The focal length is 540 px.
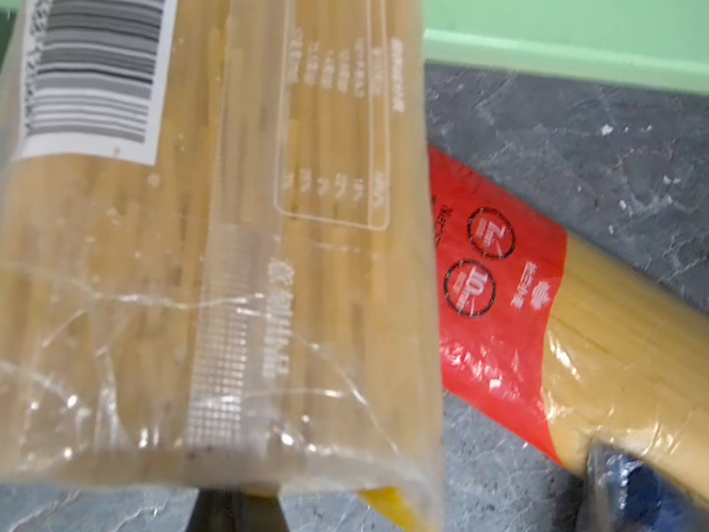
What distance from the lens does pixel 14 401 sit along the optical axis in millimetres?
63

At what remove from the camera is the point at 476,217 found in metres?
0.241

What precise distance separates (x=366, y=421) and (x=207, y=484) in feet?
0.077

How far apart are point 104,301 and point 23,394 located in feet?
0.048

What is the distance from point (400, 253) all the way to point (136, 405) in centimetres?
4.5

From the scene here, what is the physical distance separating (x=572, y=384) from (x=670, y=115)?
0.556 ft

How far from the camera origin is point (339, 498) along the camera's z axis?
228mm

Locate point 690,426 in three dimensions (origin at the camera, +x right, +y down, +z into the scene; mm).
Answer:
(126, 56, 253)

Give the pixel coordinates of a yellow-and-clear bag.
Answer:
(200, 158)

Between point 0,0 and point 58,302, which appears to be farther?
point 0,0

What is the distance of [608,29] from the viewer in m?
0.151

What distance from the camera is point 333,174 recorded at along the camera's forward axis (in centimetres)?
8.6

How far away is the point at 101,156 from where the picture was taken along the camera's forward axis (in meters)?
0.070

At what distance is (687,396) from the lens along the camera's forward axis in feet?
0.834

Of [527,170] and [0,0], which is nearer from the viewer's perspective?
[0,0]

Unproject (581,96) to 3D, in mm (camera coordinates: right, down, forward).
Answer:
(117, -86, 312)

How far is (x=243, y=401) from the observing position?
0.241ft

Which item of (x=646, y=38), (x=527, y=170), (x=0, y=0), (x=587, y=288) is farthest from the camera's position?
(x=527, y=170)
